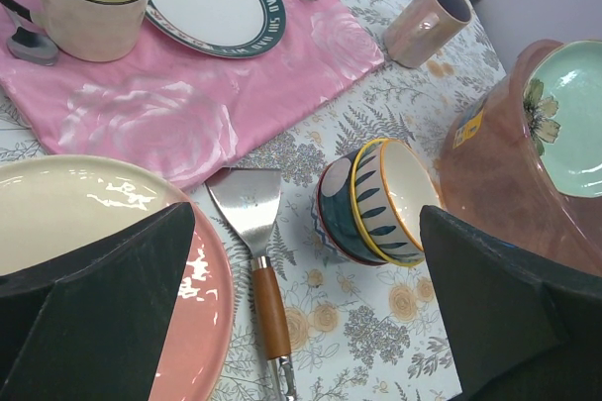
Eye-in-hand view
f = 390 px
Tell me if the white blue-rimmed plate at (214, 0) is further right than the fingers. no
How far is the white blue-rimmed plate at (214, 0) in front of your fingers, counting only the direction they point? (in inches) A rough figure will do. around 15in
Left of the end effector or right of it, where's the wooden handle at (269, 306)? left
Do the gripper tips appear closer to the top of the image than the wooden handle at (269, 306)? yes
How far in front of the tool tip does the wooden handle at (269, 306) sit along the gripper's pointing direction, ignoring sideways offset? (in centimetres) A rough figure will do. around 4cm
